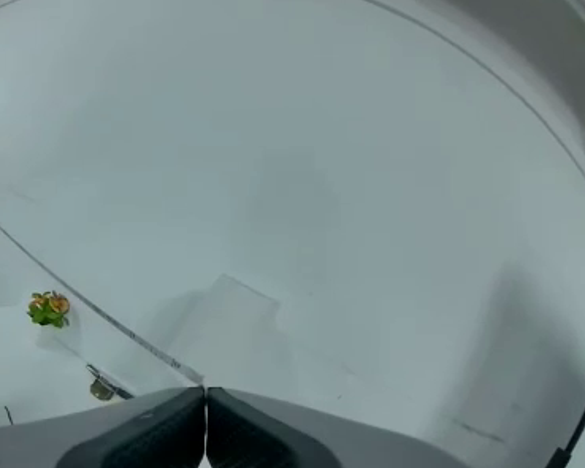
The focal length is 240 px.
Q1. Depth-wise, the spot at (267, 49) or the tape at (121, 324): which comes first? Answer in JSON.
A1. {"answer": "tape at (121, 324)"}

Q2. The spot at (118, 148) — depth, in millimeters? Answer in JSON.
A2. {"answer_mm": 506}

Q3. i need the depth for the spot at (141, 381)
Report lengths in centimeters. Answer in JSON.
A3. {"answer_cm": 41.4}

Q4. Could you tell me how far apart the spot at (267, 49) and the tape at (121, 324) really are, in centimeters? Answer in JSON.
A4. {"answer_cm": 83.6}

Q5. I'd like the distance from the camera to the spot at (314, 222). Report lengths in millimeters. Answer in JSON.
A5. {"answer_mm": 543}

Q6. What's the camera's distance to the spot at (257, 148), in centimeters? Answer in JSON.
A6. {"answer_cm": 55.7}

